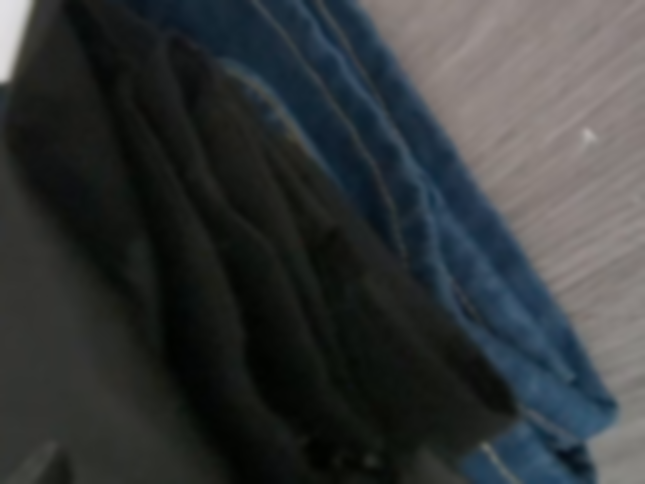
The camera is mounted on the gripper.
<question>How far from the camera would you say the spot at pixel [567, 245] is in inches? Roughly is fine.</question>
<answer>Approximately 6 in</answer>
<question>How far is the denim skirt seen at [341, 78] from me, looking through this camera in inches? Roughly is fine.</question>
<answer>Approximately 6 in</answer>
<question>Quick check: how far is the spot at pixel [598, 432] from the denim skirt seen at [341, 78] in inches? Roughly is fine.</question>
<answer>Approximately 5 in</answer>
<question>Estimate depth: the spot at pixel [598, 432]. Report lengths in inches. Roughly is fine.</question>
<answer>Approximately 6 in</answer>
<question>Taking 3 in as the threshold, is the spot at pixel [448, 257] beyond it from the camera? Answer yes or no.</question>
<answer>Yes</answer>
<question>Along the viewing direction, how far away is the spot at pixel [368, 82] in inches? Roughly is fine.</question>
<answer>Approximately 6 in</answer>
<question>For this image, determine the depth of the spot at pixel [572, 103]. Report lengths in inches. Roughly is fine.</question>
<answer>Approximately 6 in</answer>
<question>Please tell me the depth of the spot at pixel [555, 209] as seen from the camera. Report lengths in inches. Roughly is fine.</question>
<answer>Approximately 6 in</answer>
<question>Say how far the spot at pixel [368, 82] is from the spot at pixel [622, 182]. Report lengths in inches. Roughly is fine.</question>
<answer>Approximately 3 in</answer>
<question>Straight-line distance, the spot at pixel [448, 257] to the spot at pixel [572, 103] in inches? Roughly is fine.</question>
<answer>Approximately 2 in</answer>
